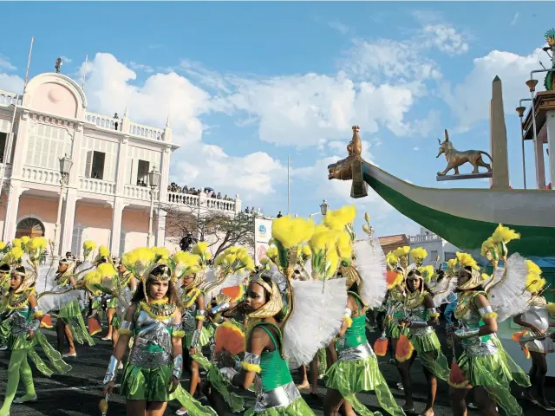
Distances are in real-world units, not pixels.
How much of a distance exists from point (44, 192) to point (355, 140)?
71.1 feet

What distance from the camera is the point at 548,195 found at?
7.99 meters

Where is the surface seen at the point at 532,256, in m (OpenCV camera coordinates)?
(4.99, 0.94, 8.40)

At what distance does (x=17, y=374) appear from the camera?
202 inches

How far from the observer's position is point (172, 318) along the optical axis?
13.1ft

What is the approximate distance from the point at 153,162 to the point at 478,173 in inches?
918

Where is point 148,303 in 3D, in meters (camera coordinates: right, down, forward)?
(-1.17, 0.87, 3.94)

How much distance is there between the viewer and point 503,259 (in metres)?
5.07

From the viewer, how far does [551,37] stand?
954cm

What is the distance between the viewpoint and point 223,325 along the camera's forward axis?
10.4 feet

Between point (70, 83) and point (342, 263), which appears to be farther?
point (70, 83)

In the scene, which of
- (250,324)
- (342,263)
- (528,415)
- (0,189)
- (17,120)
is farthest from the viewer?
(17,120)

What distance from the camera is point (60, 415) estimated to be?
5.37 m

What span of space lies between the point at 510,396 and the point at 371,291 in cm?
167

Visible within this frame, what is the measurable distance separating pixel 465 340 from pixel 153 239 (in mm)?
25176

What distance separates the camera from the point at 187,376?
7.82m

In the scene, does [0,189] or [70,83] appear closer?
[0,189]

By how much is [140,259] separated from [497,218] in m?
6.67

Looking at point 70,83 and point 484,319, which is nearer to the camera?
point 484,319

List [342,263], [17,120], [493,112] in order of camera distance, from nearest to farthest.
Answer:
[342,263] < [493,112] < [17,120]

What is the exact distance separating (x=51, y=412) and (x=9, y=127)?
23.9m

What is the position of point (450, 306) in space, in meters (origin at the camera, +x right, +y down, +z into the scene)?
(4.63, 2.64, 11.52)

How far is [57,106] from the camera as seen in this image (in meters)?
25.8
